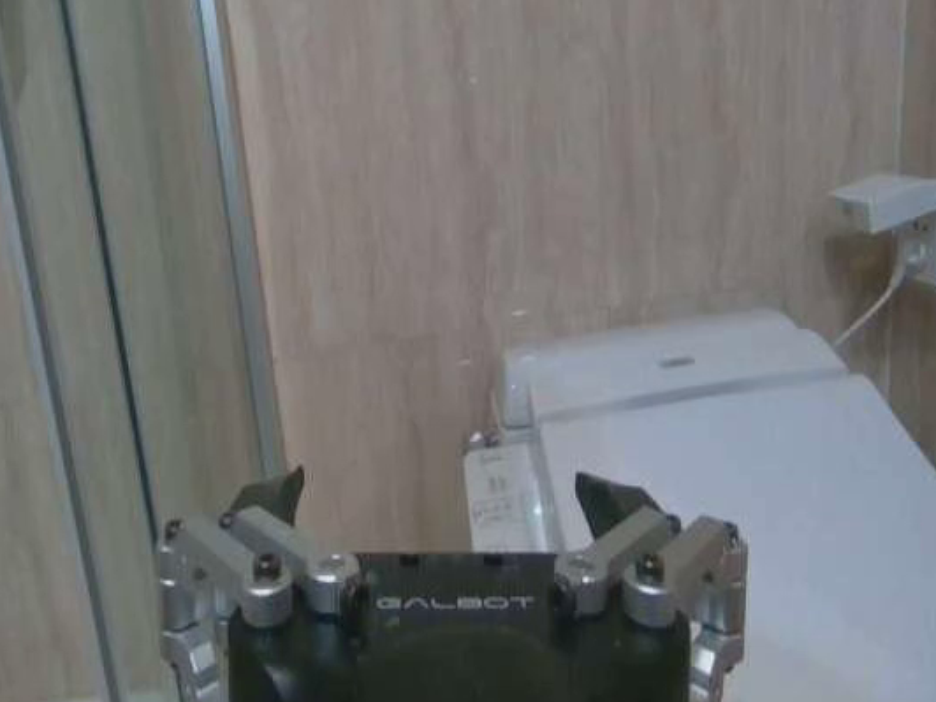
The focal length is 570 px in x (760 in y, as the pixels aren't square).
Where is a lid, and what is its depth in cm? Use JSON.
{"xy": [637, 366], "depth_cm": 73.0}
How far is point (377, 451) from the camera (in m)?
0.965
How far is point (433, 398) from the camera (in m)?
0.956
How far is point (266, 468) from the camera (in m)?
0.926
